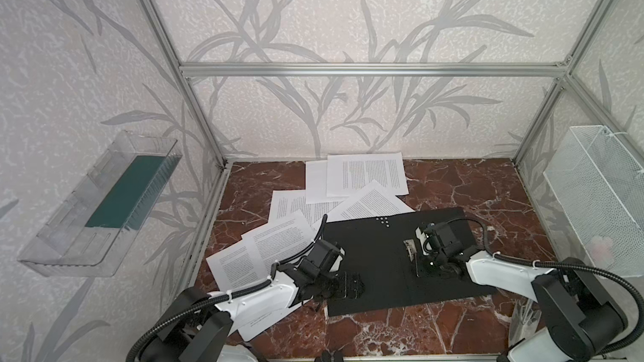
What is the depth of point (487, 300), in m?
0.89
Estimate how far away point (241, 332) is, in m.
0.82
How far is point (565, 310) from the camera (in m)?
0.46
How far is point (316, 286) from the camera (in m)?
0.69
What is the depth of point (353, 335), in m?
0.83
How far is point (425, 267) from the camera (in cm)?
83.7
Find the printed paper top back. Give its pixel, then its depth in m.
(347, 174), 1.191 m
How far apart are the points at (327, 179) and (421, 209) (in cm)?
36.3
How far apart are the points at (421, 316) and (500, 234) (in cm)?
39.7
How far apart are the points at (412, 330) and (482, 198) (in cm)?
54.2
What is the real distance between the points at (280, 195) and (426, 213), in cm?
52.7
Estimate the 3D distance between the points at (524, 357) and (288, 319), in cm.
57.0
